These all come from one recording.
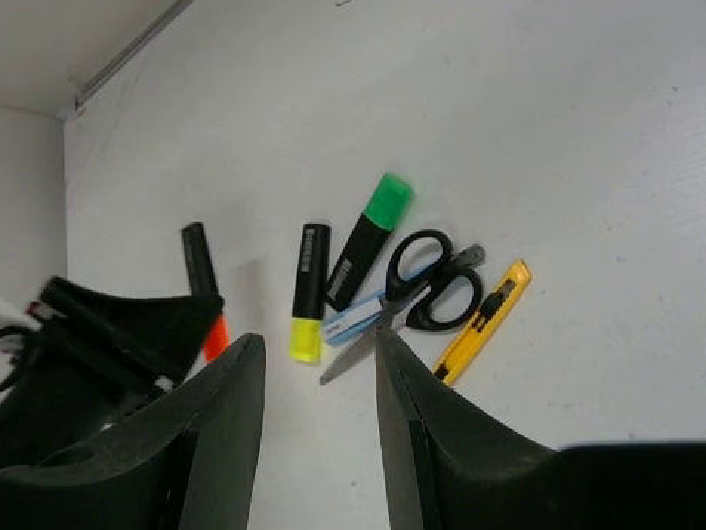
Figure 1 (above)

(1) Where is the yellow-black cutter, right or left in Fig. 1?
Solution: Right
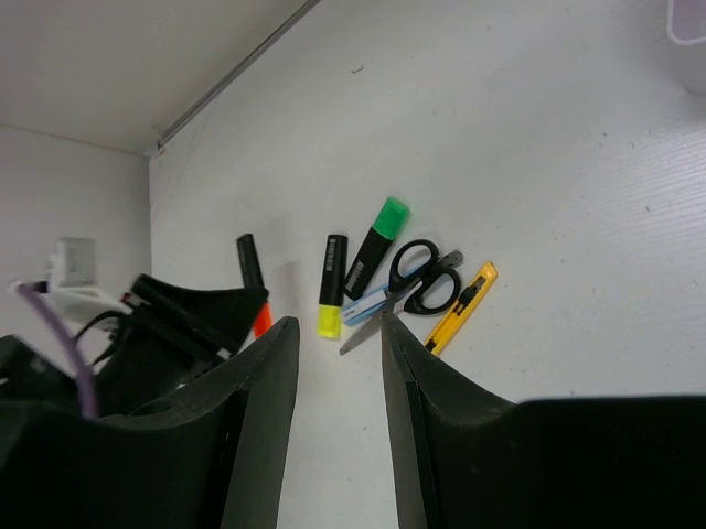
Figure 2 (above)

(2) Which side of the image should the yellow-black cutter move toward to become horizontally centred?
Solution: Left
